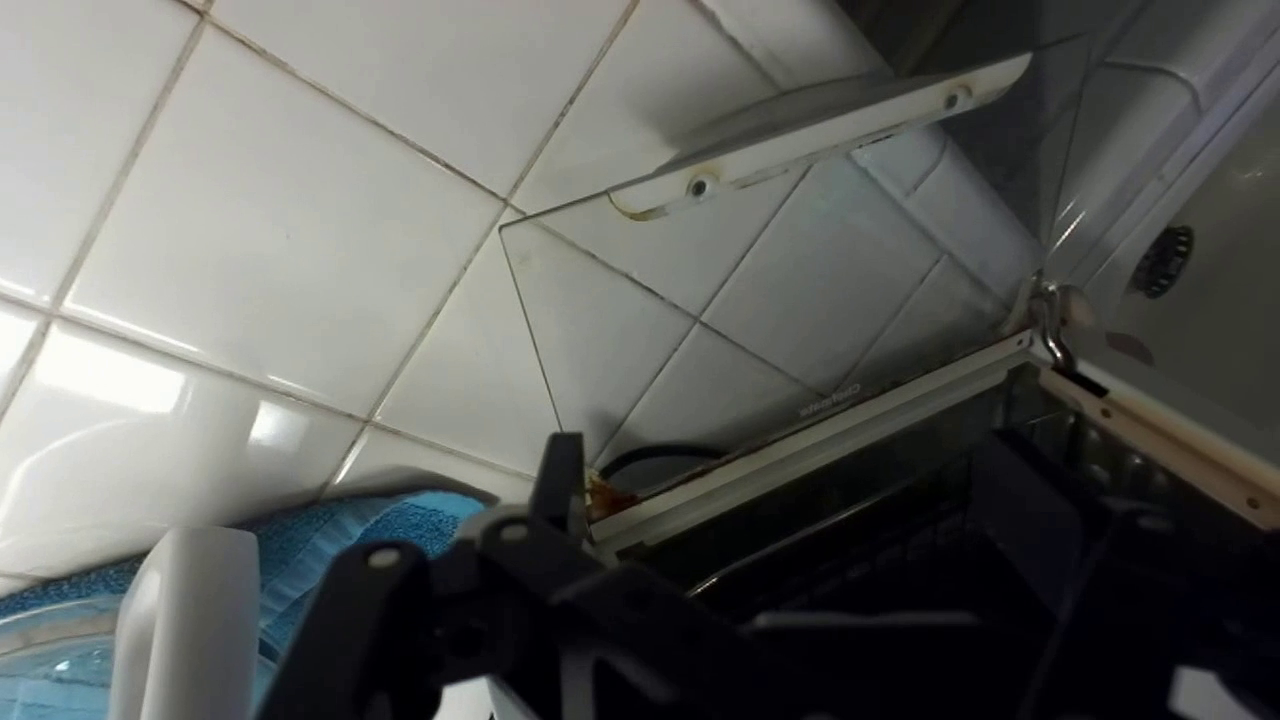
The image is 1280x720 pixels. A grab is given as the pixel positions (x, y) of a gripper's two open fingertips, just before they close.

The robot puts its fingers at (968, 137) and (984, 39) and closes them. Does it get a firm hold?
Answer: No

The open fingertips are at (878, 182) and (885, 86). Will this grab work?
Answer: No

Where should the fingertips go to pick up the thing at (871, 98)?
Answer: [[797, 187], [799, 49]]

